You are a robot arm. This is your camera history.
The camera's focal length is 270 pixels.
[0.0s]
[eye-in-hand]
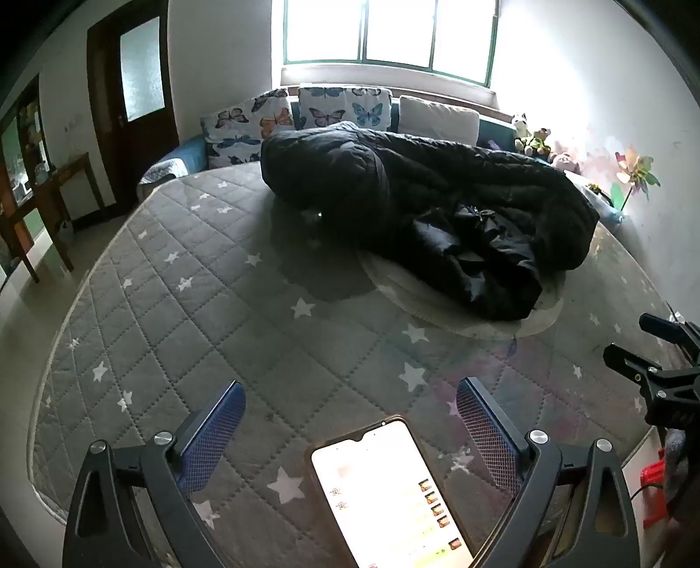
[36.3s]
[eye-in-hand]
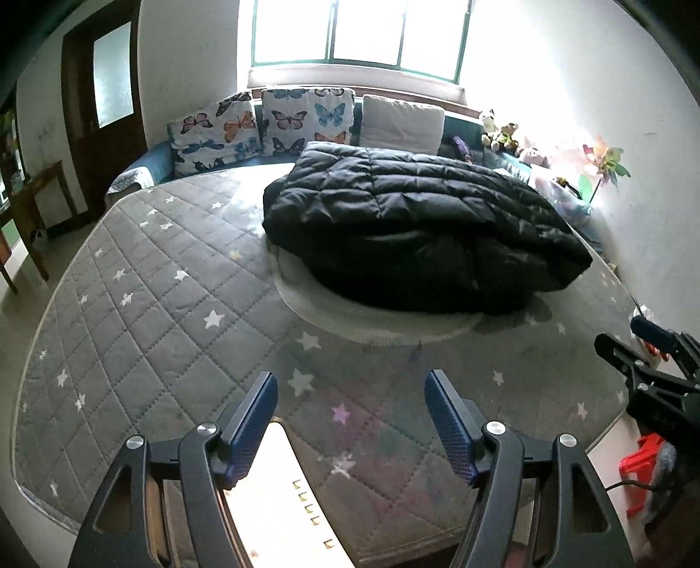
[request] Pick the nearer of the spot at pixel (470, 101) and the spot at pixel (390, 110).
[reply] The spot at pixel (390, 110), it seems.
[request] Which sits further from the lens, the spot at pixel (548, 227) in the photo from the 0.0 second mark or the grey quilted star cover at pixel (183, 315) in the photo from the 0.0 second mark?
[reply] The spot at pixel (548, 227) in the photo from the 0.0 second mark, by depth.
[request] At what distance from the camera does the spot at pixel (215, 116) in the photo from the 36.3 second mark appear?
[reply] Somewhere near 1412 mm.
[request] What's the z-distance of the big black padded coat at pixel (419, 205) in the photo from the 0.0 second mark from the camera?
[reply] Close to 338 mm.
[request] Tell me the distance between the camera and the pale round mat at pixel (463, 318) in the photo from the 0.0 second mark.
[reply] 276 mm, roughly.
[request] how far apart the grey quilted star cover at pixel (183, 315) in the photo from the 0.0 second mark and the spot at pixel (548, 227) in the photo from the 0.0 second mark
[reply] Somewhere around 493 mm.
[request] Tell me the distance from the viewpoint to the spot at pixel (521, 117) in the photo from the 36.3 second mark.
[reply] 1502 mm, roughly.
